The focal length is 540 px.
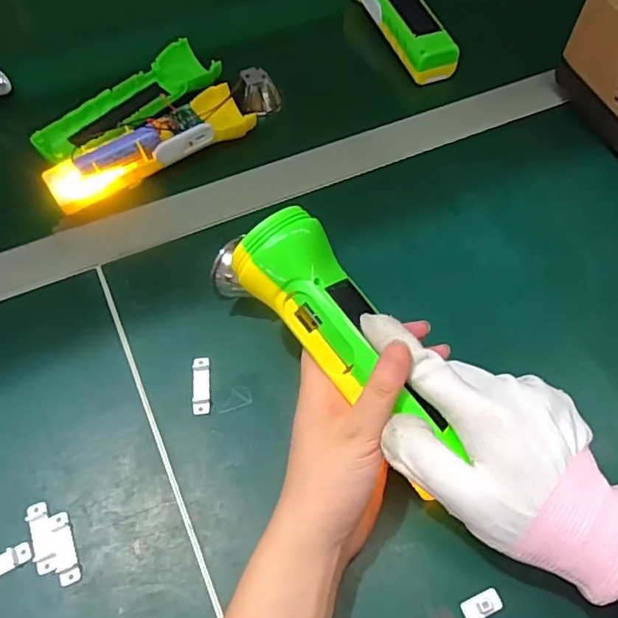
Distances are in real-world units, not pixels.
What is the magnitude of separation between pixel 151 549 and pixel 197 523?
1.03 inches

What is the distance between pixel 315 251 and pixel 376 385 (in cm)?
7.9

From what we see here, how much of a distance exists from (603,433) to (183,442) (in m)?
0.254

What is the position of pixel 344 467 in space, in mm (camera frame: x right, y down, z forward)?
(16, 73, 244)

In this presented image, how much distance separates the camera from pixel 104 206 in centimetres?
42.9

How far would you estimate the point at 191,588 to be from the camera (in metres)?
0.275

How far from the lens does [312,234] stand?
28.8 centimetres

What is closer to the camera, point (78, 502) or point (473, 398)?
point (473, 398)

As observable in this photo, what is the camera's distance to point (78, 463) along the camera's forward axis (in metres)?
0.312

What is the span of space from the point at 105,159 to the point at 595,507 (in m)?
0.389

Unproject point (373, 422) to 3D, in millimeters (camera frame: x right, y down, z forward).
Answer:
(31, 54, 250)

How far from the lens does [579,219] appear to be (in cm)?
40.2

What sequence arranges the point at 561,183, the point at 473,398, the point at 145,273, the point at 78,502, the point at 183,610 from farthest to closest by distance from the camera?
the point at 561,183, the point at 145,273, the point at 78,502, the point at 183,610, the point at 473,398

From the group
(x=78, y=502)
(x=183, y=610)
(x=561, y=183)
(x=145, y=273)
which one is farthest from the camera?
(x=561, y=183)

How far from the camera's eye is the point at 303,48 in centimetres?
54.8

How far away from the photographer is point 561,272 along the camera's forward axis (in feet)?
1.252

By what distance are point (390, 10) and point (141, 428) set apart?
1.391 ft

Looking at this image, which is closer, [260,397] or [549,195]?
[260,397]

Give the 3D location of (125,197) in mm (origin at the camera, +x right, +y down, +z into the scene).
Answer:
(-146, -89, 441)

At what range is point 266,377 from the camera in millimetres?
337

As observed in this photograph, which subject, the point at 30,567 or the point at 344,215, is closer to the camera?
the point at 30,567

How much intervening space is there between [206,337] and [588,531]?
24.4 centimetres

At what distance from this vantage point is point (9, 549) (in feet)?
0.933
